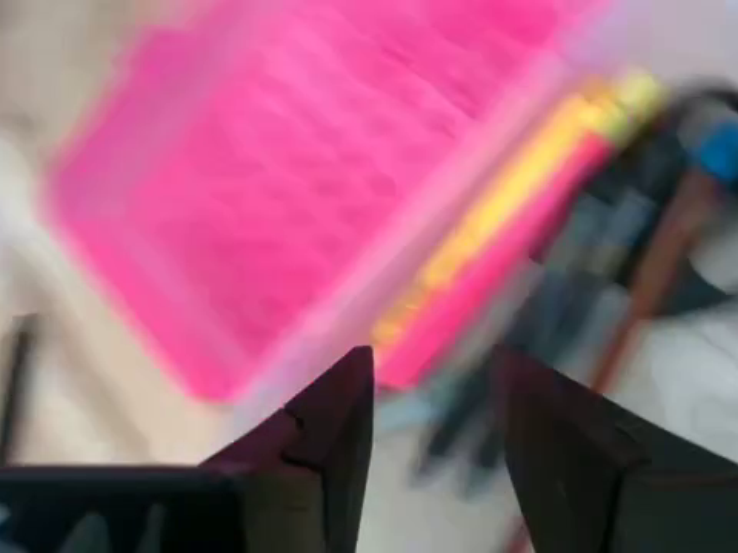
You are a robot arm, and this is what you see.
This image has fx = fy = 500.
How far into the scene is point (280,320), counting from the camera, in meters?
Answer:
0.207 meters
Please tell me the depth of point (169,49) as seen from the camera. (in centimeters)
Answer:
22.0 centimeters
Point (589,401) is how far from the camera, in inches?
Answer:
2.9 inches
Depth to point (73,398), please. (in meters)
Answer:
0.261 meters
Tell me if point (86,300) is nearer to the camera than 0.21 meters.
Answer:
nope
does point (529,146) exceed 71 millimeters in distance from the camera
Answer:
yep
